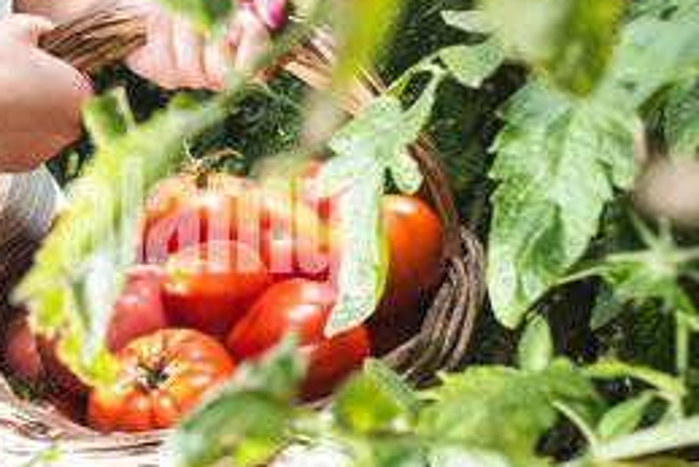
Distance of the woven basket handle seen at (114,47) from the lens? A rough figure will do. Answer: Roughly 76 centimeters from the viewpoint.
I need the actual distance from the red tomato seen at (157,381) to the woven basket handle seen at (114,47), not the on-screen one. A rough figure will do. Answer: 23 centimeters or so.
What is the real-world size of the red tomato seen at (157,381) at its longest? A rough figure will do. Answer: Looks like 11 centimeters.
